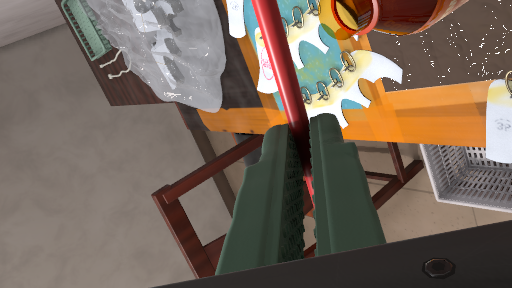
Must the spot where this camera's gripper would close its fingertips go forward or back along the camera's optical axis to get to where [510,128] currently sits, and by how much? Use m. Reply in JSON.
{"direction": "forward", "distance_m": 0.243}

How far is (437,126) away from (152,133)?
220.4cm

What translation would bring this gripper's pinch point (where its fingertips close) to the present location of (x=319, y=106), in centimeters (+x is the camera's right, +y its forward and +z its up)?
(7.2, 44.3, 5.6)

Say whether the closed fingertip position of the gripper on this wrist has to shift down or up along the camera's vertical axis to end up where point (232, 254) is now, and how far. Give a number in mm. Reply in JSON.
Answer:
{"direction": "down", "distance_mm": 26}

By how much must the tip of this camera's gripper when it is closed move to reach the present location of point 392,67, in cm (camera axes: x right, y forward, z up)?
(13.8, 31.2, 9.0)

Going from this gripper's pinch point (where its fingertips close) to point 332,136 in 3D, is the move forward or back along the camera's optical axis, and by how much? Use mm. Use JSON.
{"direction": "back", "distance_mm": 33}

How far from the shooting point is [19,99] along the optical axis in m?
2.114

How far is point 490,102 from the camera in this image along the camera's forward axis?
1.409 ft

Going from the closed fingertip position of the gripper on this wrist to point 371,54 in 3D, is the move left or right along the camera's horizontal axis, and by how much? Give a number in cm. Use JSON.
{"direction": "right", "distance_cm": 11.7}

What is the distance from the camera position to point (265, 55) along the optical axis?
66.1 cm

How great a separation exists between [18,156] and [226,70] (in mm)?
1781

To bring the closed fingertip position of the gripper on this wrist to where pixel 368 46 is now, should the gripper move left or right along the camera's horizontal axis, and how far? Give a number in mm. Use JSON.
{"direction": "right", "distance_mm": 114}

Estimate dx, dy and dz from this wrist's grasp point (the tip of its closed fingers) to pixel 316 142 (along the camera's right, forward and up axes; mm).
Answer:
(0, -33, 1)

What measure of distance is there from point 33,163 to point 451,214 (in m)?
1.963

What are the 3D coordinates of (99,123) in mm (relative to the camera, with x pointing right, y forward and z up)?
(-870, 2349, 114)

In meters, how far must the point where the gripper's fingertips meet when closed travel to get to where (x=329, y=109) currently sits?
0.441

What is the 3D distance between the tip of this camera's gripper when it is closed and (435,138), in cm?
37.3

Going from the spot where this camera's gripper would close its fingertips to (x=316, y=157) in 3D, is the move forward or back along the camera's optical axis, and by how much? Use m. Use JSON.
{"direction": "back", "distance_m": 0.045}

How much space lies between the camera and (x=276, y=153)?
15.2 centimetres

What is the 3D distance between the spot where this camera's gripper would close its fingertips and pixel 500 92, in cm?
32.3
